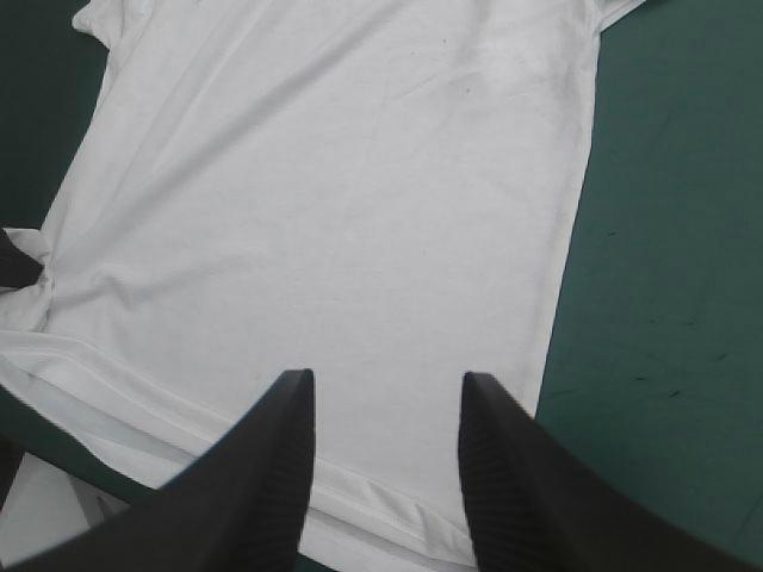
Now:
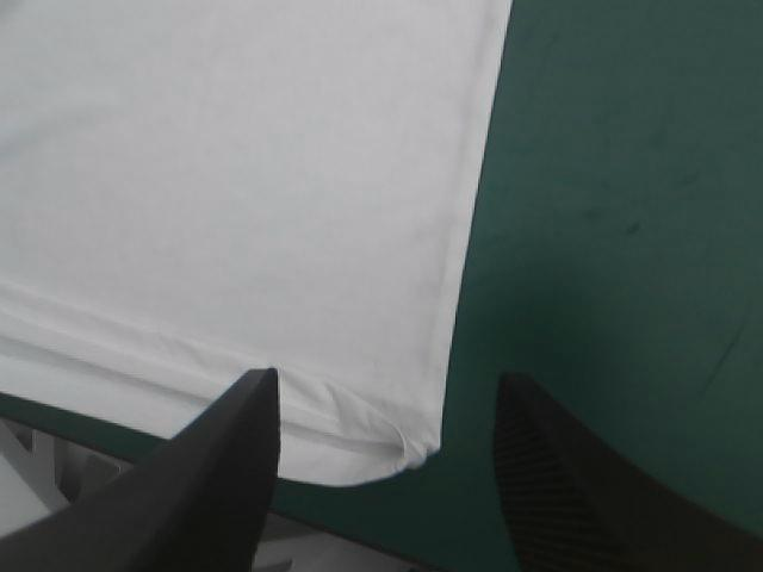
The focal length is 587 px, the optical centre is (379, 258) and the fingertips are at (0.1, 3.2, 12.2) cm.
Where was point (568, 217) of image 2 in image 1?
[621, 377]
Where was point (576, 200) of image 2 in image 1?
[628, 364]
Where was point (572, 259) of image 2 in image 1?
[625, 413]
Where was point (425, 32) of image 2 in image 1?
[511, 222]
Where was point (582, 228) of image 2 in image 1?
[633, 388]
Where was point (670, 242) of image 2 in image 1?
[705, 408]
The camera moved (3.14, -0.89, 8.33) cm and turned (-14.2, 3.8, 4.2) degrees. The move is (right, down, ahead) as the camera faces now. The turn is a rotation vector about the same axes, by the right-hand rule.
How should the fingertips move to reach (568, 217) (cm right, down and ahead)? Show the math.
Match in image 1: (621, 377)
Lens distortion: small
With the camera's turn undone = (621, 377) rotated by (14.2, -3.8, -4.2) degrees = (576, 213)
Shift in x = 576 - 568 = 8 px, too small to triangulate
Estimated depth ≈ 26.8 cm
Right of the camera = (x - centre x) × depth / focal length = (568 - 379) × 26.8 / 587 = 8.6 cm
Down from the camera = (y - centre y) × depth / focal length = (217 - 258) × 26.8 / 587 = -1.9 cm
From the fingertips = (right, down, depth) - fingertips = (8.6, -1.9, 26.8) - (0.1, 3.2, 12.2) = (8.5, -5.1, 14.6) cm
Would the fingertips close on that exact spot? no
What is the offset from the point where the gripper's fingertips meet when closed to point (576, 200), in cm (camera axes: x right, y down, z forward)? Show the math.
Match in image 1: (628, 364)
Lens distortion: small
With the camera's turn undone = (628, 364) rotated by (14.2, -3.8, -4.2) degrees = (583, 200)
Shift in x = 583 - 576 = 7 px, too small to triangulate
Estimated depth ≈ 26.8 cm
Right of the camera = (x - centre x) × depth / focal length = (576 - 379) × 26.8 / 587 = 9.0 cm
Down from the camera = (y - centre y) × depth / focal length = (200 - 258) × 26.8 / 587 = -2.6 cm
From the fingertips = (right, down, depth) - fingertips = (9.0, -2.6, 26.8) - (0.1, 3.2, 12.2) = (8.9, -5.8, 14.6) cm
Would the fingertips close on that exact spot? no
